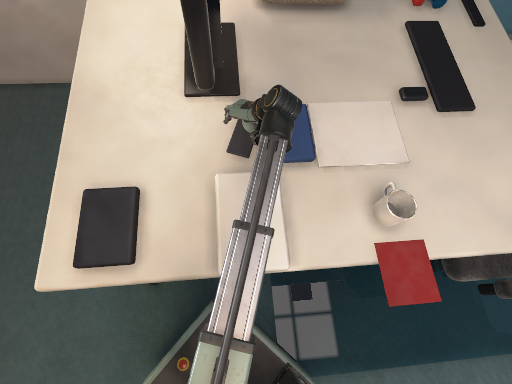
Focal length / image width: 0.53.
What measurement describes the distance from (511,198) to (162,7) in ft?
4.86

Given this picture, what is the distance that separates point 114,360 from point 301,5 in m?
1.83

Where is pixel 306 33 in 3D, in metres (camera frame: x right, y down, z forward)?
(0.208, -0.652, 1.147)

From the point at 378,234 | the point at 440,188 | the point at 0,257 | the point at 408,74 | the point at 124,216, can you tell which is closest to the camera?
the point at 124,216

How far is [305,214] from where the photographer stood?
2.851ft

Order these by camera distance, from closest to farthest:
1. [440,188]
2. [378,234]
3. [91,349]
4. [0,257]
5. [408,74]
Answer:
1. [378,234]
2. [440,188]
3. [408,74]
4. [91,349]
5. [0,257]

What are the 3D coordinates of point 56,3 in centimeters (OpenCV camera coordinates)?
(-99.1, -93.6, 138.6)

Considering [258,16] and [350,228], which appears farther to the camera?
[258,16]

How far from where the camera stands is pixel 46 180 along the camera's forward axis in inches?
63.85

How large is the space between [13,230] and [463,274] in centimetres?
212.8

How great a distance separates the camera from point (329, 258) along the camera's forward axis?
0.82 meters

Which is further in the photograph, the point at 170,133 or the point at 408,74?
the point at 408,74

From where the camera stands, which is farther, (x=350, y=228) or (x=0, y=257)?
(x=0, y=257)

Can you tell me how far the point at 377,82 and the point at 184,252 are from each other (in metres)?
0.94

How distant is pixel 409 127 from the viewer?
3.319 feet

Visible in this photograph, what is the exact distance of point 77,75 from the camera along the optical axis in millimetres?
1001

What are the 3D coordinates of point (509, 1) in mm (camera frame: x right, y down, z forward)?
(1759, -1322, 1936)

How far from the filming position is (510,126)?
1.04m

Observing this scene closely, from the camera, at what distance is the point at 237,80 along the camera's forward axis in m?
1.02

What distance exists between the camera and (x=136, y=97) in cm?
98.4

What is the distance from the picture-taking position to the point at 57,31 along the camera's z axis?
152.4 centimetres

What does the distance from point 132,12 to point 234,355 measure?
128.5 centimetres

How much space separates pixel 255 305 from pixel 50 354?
55.36 inches
